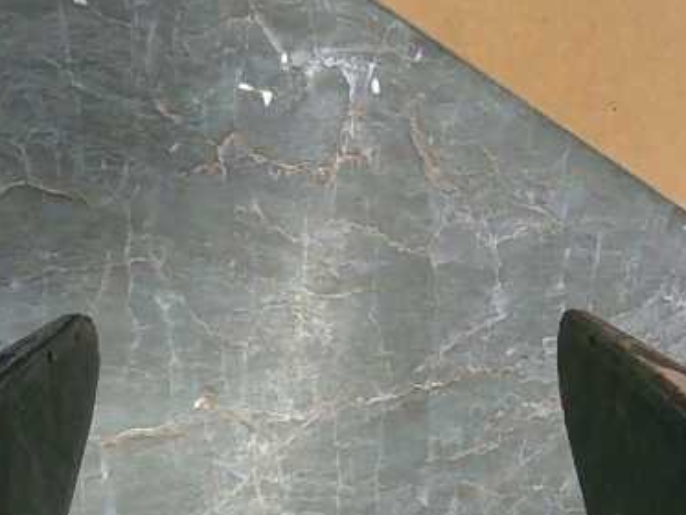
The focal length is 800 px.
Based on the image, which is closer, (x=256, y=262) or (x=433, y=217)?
(x=256, y=262)

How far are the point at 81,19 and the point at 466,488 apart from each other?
17.7cm

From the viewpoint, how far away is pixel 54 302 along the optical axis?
0.169m

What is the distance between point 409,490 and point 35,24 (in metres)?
0.163

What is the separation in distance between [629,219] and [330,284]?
0.391ft

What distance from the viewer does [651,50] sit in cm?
25.4

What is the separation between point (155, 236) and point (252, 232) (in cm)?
2.4

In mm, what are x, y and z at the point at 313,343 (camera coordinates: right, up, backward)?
(-8, -22, -208)

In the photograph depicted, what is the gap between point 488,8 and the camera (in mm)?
214

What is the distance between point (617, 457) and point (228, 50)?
0.118m

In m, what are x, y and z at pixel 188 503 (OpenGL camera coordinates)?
(-0.038, -0.060, -0.197)

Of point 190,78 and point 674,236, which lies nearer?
point 190,78

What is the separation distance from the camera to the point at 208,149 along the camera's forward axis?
18.1 centimetres

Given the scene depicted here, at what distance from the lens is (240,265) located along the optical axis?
19.1 centimetres

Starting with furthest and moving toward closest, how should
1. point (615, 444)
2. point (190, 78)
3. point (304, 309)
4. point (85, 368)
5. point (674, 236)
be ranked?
1. point (674, 236)
2. point (304, 309)
3. point (190, 78)
4. point (85, 368)
5. point (615, 444)

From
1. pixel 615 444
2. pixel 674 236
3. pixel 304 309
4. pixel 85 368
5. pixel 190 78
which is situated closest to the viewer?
pixel 615 444

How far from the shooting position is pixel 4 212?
159mm

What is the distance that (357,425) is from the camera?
8.72 inches

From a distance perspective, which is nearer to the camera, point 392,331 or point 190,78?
point 190,78

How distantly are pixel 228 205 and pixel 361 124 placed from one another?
41mm

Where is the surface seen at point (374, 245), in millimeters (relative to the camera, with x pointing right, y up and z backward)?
(8, 3, -212)

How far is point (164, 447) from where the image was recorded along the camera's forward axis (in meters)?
0.190

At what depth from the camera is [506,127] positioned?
0.753ft
